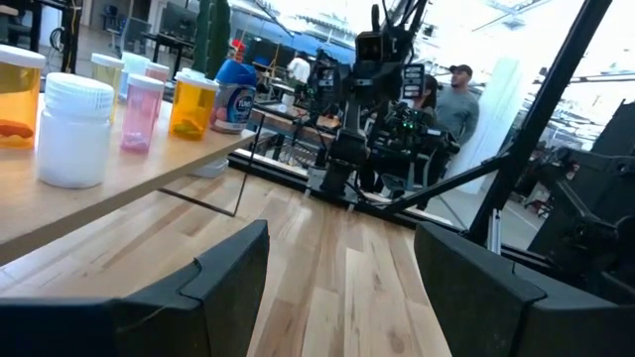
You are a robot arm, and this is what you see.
Robot, how far forward along the approach axis is the white cap seen at x=36, y=60 from your fingertips?
[A] 4.8 inches
[B] 2.4 inches
[A] 4.8 inches
Would lining up on the white cap seen at x=36, y=60 mean heading right?
[A] Yes
[B] No
[B] No
Looking at this wrist-camera photo, should the end effector go up or down to be pointed right at the white cap seen at x=36, y=60?
[A] down
[B] up
[B] up
